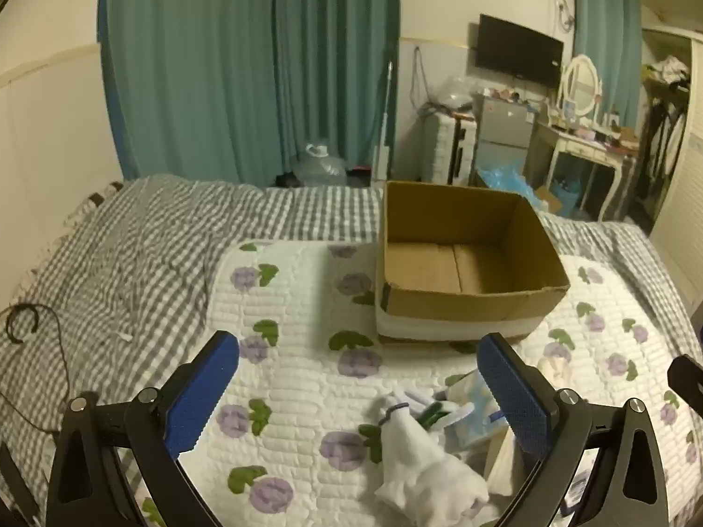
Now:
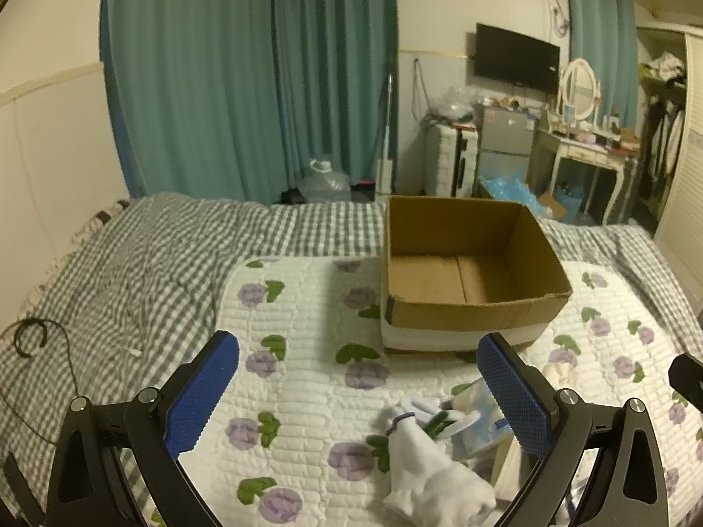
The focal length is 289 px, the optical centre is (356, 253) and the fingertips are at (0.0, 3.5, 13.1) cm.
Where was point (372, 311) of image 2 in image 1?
[367, 298]
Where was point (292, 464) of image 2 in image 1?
[283, 453]
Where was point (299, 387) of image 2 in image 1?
[291, 374]
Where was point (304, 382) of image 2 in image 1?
[296, 369]
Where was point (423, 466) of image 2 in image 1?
[416, 458]
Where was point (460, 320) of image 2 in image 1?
[455, 310]
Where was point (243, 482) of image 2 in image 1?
[234, 471]
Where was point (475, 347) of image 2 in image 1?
[472, 340]
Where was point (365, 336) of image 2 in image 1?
[358, 323]
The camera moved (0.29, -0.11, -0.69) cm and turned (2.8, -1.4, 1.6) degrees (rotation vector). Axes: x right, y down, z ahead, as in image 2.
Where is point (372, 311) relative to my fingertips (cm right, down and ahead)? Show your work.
In image 1: (367, 298)
Lens distortion: small
Corrected for the turn = (367, 298) rotated by (-2.8, 1.4, -1.6) degrees = (376, 312)
Shift in x = 376 - 372 = 4 px, too small to triangulate
Depth ~ 39.5 cm
Right of the camera = (x - centre x) * depth / focal length = (372 - 356) * 39.5 / 289 = 2.2 cm
Down from the camera = (y - centre y) * depth / focal length = (311 - 253) * 39.5 / 289 = 7.9 cm
Offset = (right, down, depth) - fingertips = (2.2, 7.9, 39.5) - (0.0, 3.5, 13.1) = (2.2, 4.4, 26.4) cm
Would the fingertips close on that exact spot? no
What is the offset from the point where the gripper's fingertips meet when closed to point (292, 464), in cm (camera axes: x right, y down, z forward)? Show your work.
In image 1: (283, 453)
Lens distortion: too large to triangulate
Depth ~ 23.6 cm
Right of the camera ~ -6.6 cm
Down from the camera ~ 22.0 cm
Offset = (right, down, depth) - fingertips = (-6.6, 22.0, 23.6) - (0.0, 3.5, 13.1) = (-6.6, 18.5, 10.5) cm
Would the fingertips close on that exact spot? no
